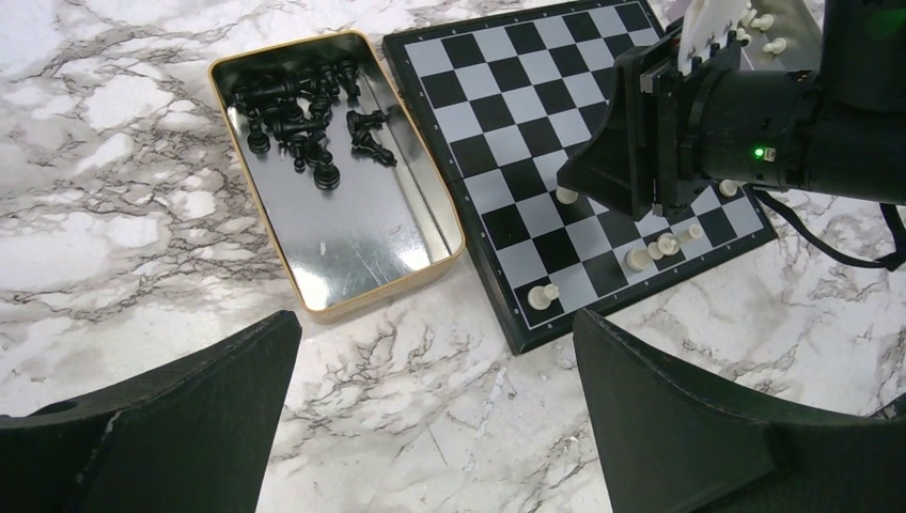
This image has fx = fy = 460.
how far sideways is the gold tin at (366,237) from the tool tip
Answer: left: 6.0 cm
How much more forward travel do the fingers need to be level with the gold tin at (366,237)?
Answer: 15.8 cm
